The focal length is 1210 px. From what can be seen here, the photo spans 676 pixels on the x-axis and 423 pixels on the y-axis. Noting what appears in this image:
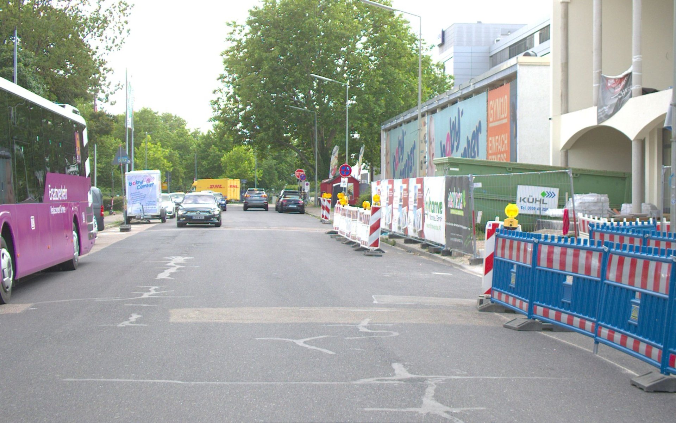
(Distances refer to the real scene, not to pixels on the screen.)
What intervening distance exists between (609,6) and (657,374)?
112 ft

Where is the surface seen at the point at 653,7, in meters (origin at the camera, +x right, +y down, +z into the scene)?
(10.00, -6.23, 38.00)

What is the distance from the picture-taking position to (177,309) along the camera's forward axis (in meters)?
14.7

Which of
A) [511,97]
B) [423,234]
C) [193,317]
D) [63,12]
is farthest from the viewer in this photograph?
[63,12]

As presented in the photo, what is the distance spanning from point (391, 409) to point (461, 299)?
8.60 metres

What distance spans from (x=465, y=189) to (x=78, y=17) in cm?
5524

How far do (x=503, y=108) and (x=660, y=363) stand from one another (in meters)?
48.4

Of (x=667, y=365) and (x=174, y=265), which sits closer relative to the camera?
(x=667, y=365)

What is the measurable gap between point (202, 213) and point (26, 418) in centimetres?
4317

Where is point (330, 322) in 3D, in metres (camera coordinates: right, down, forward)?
(-0.06, 1.29, 13.56)

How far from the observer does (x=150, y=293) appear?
55.4ft

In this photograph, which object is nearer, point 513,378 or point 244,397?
point 244,397

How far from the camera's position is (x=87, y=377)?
31.5ft

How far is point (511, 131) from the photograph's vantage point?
57.2m

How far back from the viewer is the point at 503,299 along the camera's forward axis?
647 inches

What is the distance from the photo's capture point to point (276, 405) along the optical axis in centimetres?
845

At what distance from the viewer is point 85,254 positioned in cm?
2357

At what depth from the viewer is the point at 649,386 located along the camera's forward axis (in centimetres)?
953

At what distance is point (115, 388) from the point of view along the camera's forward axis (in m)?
9.17

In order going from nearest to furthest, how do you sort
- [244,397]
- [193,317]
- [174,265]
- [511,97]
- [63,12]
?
[244,397] → [193,317] → [174,265] → [511,97] → [63,12]

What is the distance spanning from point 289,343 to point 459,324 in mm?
2840

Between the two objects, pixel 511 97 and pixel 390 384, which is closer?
pixel 390 384

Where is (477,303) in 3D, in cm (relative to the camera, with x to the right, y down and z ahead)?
(194, 131, 1654)
